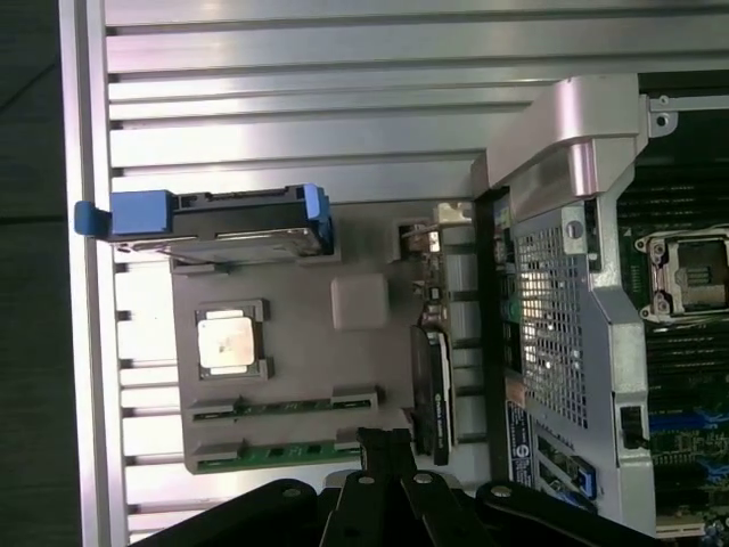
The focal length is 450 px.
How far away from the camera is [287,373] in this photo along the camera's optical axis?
0.36 m

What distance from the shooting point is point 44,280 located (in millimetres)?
1209

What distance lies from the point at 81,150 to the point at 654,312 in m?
0.49

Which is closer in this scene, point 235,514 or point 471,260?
point 235,514

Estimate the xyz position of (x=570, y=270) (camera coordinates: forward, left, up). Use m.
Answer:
(0.245, -0.113, 0.004)

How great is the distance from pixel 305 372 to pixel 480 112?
26.4cm

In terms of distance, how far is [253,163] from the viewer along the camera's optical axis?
1.236 ft

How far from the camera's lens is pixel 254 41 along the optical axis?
380 mm

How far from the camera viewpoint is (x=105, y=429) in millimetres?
371

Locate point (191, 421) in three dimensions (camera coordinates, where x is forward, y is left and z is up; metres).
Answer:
(0.337, 0.130, -0.108)

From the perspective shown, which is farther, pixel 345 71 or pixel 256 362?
pixel 345 71

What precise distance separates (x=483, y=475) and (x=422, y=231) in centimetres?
22.0

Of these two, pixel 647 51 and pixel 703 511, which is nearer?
pixel 703 511

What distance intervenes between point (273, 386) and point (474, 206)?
0.22 m

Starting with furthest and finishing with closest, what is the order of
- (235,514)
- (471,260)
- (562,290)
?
(471,260)
(562,290)
(235,514)

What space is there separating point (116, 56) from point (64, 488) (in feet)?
4.12

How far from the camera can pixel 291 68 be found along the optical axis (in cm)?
38.1

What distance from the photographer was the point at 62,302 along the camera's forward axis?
1.21 m

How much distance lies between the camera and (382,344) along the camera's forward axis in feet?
1.20

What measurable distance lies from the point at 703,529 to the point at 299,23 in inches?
20.71

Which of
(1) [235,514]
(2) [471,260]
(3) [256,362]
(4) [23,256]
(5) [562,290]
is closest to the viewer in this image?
(1) [235,514]

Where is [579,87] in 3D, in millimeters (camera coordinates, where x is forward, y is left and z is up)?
(212, -103, 92)

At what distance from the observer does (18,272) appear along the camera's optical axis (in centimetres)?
121.0
